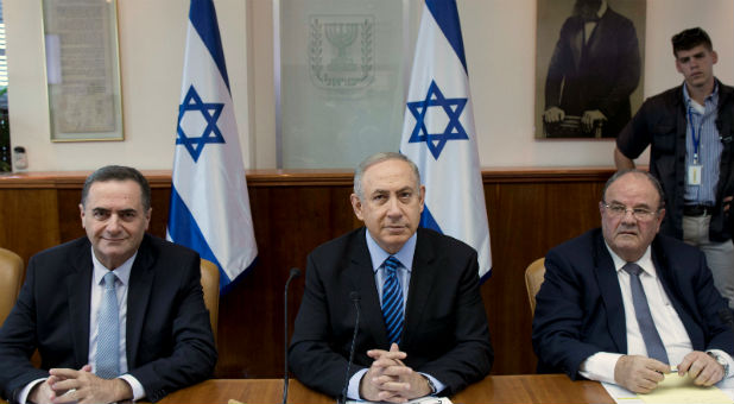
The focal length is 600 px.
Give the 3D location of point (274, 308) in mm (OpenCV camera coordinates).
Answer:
(-533, 615, 3455)

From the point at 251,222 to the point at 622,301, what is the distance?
6.25 ft

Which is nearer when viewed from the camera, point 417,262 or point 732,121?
point 417,262

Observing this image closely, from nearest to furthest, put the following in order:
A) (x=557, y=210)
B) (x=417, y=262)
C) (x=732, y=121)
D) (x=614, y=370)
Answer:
(x=614, y=370) < (x=417, y=262) < (x=732, y=121) < (x=557, y=210)

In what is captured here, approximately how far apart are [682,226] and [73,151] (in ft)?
11.7

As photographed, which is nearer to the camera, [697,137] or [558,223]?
[697,137]

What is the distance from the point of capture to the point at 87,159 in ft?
12.5

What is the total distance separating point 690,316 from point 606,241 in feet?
1.16

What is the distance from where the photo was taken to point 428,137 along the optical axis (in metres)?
3.01

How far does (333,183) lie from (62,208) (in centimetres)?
152

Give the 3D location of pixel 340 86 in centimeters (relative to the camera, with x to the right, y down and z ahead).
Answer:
(-18, -77, 396)

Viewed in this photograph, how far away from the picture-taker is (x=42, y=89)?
3773 mm

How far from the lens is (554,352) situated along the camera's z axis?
1.82 meters

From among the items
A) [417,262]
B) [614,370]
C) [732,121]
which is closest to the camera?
[614,370]

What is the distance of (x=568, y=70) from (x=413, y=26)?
1040mm

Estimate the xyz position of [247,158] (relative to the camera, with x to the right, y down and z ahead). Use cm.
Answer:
(-75, -27, 373)

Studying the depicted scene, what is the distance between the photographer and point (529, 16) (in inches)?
153

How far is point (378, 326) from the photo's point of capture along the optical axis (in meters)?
1.82

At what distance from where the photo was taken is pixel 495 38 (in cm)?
387

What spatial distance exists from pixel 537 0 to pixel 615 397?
296 cm

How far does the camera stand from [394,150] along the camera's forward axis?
157 inches

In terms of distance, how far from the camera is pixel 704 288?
202 cm

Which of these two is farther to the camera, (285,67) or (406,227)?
(285,67)
